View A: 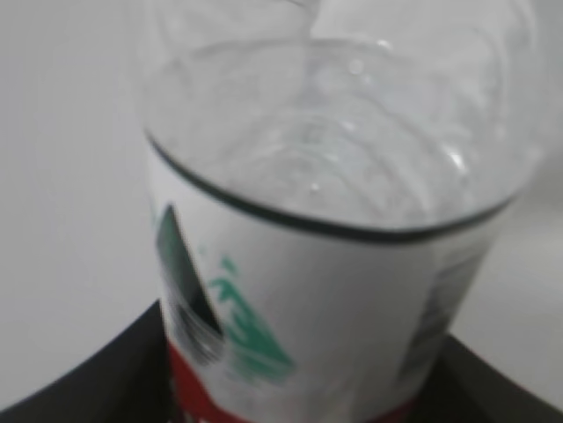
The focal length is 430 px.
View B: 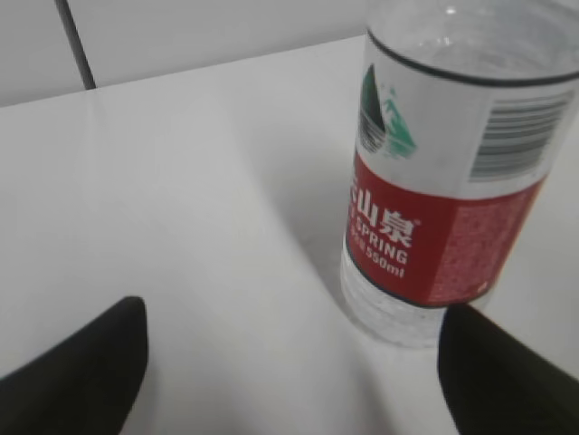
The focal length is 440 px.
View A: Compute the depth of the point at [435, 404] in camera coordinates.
about 3.3 inches
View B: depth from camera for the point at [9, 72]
about 13.2 inches
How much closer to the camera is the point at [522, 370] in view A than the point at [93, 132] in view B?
5.5 inches
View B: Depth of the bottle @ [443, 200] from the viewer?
about 4.9 inches
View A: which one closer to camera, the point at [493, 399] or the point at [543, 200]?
the point at [493, 399]
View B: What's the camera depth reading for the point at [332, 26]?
about 16.3 inches
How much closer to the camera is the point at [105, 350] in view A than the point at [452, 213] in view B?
1.7 inches
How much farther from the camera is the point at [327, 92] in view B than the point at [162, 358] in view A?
10.0 inches
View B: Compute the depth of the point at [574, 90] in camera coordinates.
about 4.2 inches
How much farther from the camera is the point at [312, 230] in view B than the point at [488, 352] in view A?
1.9 inches
